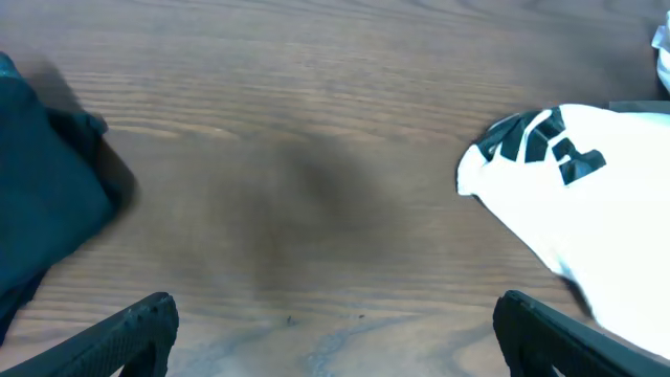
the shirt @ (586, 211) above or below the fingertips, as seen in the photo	above
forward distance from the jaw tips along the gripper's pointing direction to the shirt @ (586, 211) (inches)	9
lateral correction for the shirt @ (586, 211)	right
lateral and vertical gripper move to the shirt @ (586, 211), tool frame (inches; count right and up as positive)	10, -4
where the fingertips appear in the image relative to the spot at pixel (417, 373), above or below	above
